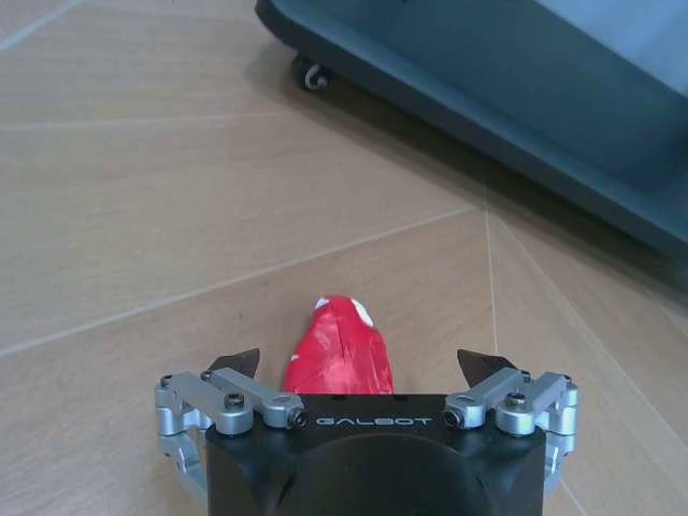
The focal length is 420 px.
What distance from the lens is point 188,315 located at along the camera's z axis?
0.754 ft

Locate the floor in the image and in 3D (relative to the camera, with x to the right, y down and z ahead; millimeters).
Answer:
(162, 215), at (-107, -28, 257)

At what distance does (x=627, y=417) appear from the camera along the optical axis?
12.99 inches

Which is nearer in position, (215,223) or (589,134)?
(215,223)

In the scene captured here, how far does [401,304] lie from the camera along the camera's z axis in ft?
0.98

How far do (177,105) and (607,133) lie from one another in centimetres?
41.4

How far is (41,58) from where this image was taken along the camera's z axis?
28.7 centimetres

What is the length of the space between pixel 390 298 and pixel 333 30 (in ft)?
0.66

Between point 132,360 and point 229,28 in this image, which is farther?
point 229,28

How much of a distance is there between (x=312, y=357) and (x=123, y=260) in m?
0.12

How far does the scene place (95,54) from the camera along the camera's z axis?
0.31 meters

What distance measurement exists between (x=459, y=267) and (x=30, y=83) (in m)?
0.33

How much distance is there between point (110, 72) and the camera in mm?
305

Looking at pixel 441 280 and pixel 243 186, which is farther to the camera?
pixel 441 280

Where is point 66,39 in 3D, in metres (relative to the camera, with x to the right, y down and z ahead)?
(-0.199, -0.163, 0.306)

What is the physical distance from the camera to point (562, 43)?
553 millimetres

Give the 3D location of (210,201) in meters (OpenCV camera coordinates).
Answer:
(-0.084, -0.040, 0.278)

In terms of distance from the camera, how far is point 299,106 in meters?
0.38
